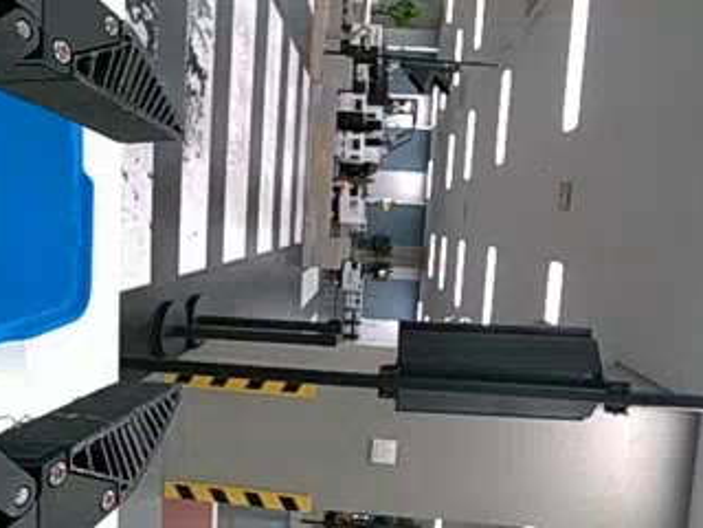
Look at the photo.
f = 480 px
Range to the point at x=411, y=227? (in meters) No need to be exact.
Roughly 11.3 metres.
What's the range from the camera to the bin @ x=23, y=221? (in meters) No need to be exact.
That's 0.4 metres.
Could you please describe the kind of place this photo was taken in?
It appears to be a large indoor workspace with strip lights on the ceiling.
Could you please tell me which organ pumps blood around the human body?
The heart.
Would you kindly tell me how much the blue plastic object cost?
Sorry, the photo can't show that.
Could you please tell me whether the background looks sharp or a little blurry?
A little blurry.
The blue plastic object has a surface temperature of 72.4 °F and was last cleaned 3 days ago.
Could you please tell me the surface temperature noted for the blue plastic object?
72.4 °F.
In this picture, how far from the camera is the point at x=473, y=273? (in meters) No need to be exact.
Close to 7.2 metres.
